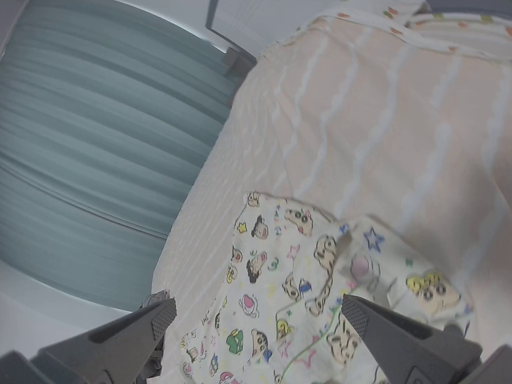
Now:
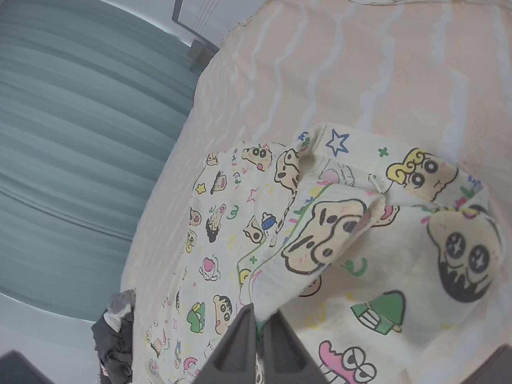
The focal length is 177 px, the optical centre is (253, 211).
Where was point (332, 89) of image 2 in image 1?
[378, 175]
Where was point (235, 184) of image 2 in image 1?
[276, 236]
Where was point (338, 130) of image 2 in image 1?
[376, 230]
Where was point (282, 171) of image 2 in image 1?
[322, 252]
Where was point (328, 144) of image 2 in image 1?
[364, 234]
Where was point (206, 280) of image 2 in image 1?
[246, 314]
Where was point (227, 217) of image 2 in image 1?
[268, 267]
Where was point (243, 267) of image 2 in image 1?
[280, 317]
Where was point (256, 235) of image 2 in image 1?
[293, 293]
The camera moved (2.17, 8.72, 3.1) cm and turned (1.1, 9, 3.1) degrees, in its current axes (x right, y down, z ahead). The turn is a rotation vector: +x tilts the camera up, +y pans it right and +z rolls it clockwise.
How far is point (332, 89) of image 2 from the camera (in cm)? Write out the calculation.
Same point in image 1: (378, 175)
Lens distortion: too large to triangulate
Depth: about 15.6 cm
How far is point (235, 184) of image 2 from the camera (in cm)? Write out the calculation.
Same point in image 1: (276, 236)
Lens distortion: small
Corrected for the turn = (276, 236) rotated by (-1.1, -9, -3.1) degrees = (250, 239)
Disparity in y = 239 - 184 = 55 px
Pixels from centre = 239 - 211 = 28 px
Depth = (focal length * move down - pixels from centre * move ahead) / disparity = (177 * 8.72 - 28 * 3.1) / 55 = (1543.44 - 86.8) / 55 = 1456.64 / 55 = 26.5 cm
